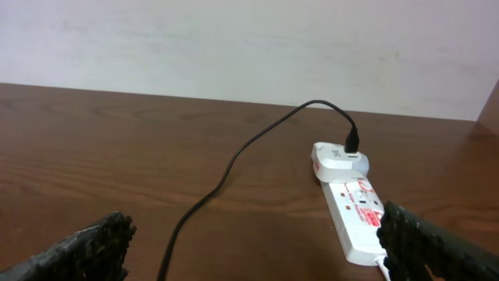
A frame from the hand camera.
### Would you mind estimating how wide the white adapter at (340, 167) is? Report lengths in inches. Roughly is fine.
3 in

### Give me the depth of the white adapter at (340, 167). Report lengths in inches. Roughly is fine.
13 in

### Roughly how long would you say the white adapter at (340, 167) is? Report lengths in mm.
156 mm

